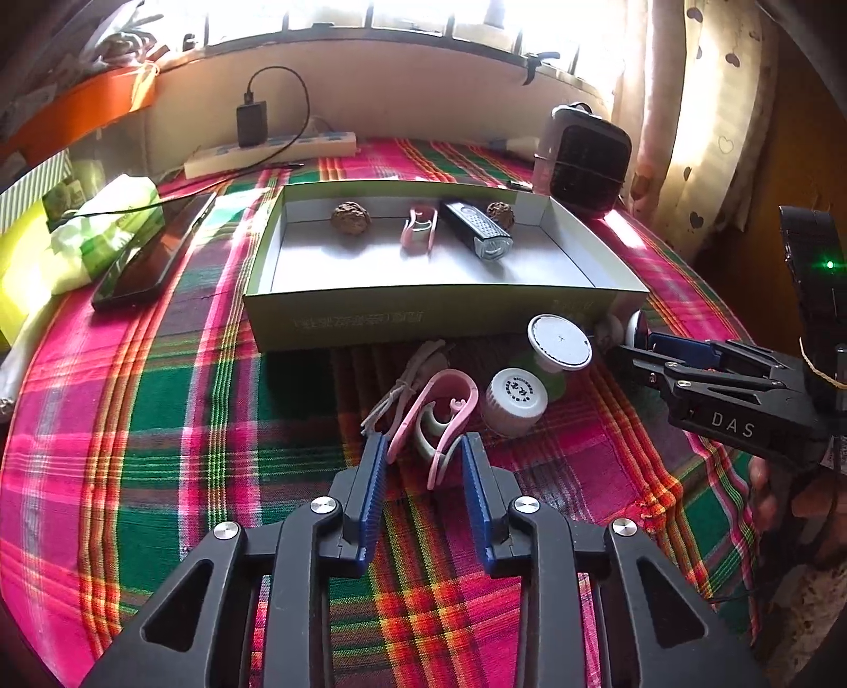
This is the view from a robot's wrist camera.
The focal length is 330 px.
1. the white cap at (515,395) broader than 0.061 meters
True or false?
false
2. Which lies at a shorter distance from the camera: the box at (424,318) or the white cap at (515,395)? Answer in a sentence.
Of the box at (424,318) and the white cap at (515,395), the shallower in depth is the white cap.
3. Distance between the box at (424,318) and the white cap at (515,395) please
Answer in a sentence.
The direct distance between the box at (424,318) and the white cap at (515,395) works out to 0.056 meters.
